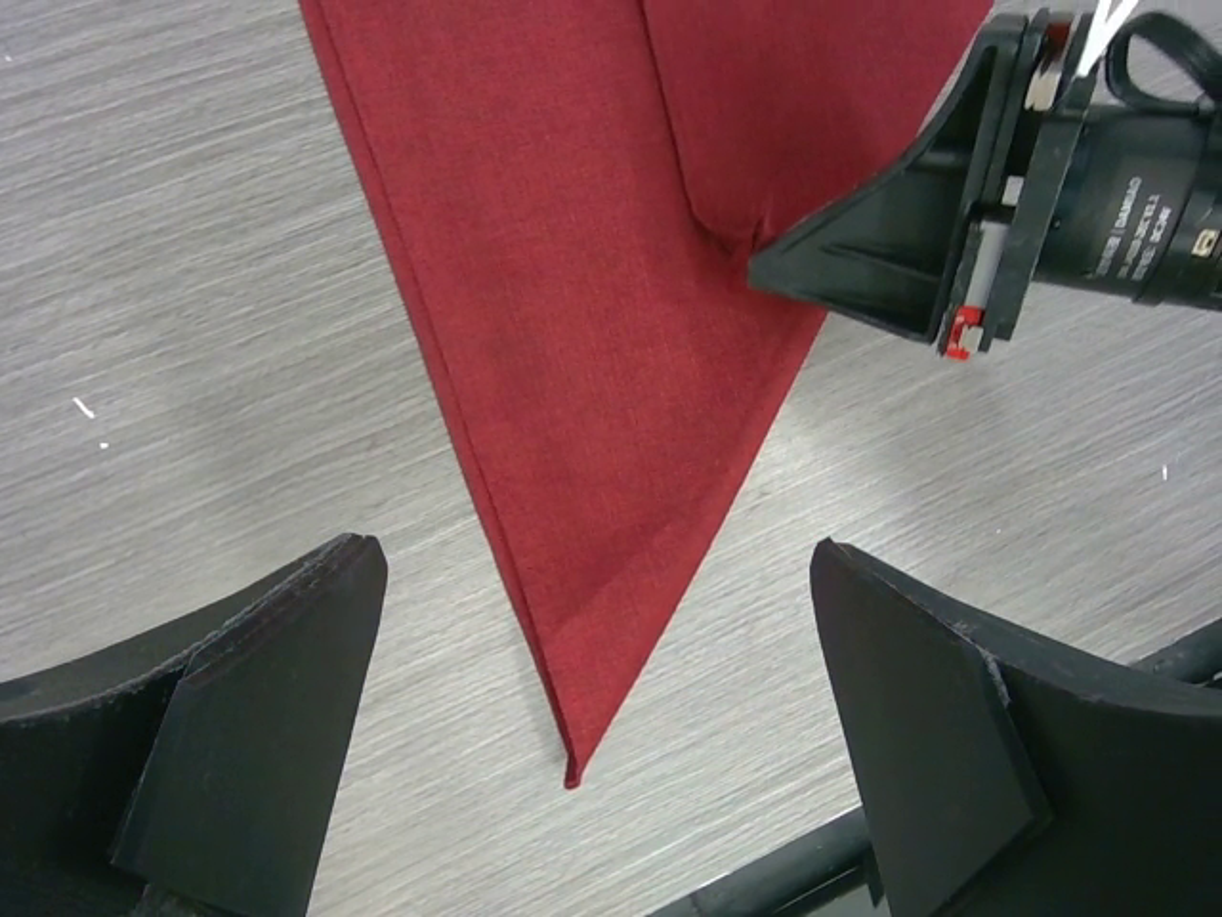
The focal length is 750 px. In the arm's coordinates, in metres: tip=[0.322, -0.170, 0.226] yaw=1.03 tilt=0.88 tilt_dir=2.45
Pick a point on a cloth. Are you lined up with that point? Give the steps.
Cloth: at (575, 167)
Where the gripper would land if lowered straight down: (523, 495)
Error right in the image ≈ 0.024 m
Error up in the image ≈ 0.153 m
Image right, in the arm's axes = (cos(yaw), sin(yaw)) = (cos(1.03), sin(1.03)) = (0.515, 0.857)
Image up, in the arm's axes = (-sin(yaw), cos(yaw)) = (-0.857, 0.515)
Move = error right × image right + error up × image up = 0.024 × (0.515, 0.857) + 0.153 × (-0.857, 0.515) = (-0.119, 0.099) m
New position = tip + move = (0.322, -0.170) + (-0.119, 0.099) = (0.203, -0.071) m
Length of the move = √((-0.119)² + 0.099²) = 0.155 m
Lined up (within 0.02 m)? 0.155 ≥ 0.02, so no
